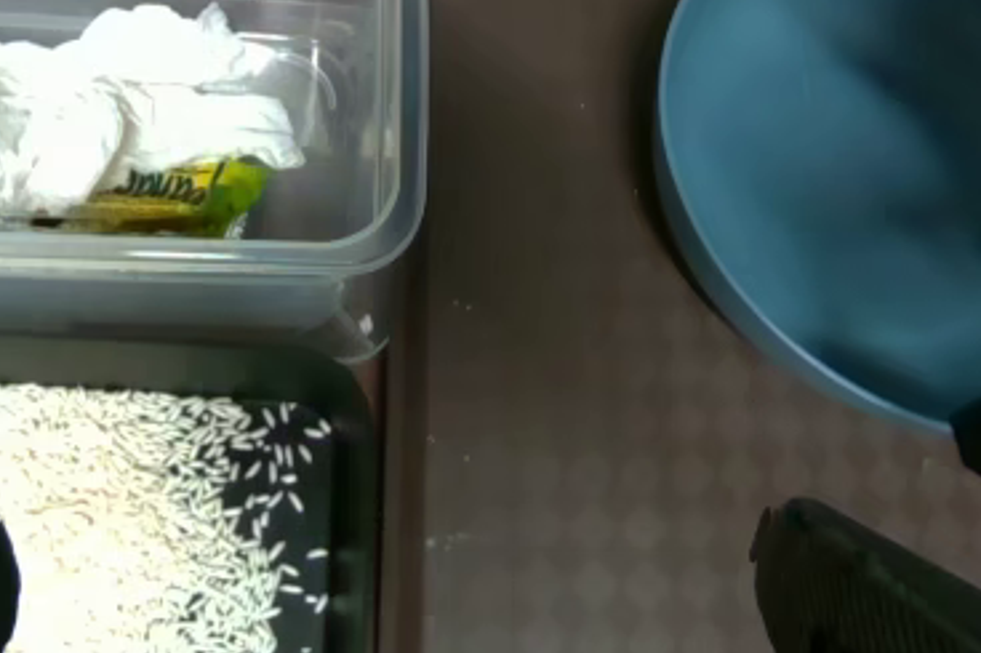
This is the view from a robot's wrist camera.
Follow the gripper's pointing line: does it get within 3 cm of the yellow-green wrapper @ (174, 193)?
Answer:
no
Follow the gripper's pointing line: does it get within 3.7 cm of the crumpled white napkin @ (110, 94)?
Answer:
no
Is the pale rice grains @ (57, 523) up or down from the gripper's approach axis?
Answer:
down
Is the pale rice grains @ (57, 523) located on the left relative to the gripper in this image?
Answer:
yes
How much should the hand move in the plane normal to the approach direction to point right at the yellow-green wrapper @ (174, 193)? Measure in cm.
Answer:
left 6.5 cm, down 3.4 cm
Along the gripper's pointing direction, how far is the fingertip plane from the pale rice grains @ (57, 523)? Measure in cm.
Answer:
13.0 cm
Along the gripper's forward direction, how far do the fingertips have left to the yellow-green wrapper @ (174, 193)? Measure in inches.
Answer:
7.2 in
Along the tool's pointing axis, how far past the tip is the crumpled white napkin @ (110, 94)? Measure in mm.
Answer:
189 mm
